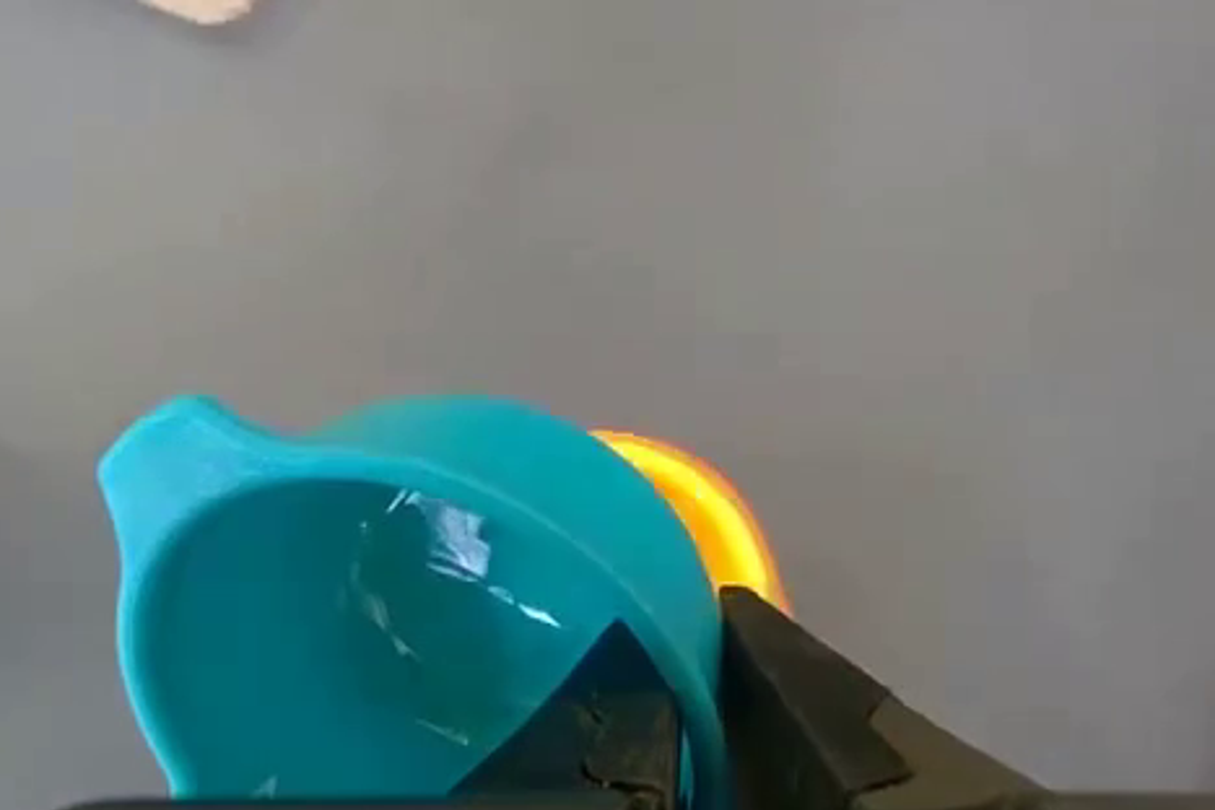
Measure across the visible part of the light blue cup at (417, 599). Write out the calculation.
True size ~ 6.2 cm
Endpoints: (121, 589), (715, 610)
Size in pixels = sqrt((715 - 121)**2 + (610 - 589)**2) = 594 px
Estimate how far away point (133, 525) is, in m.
0.085
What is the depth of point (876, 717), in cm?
7.0
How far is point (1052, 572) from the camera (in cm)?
23.9
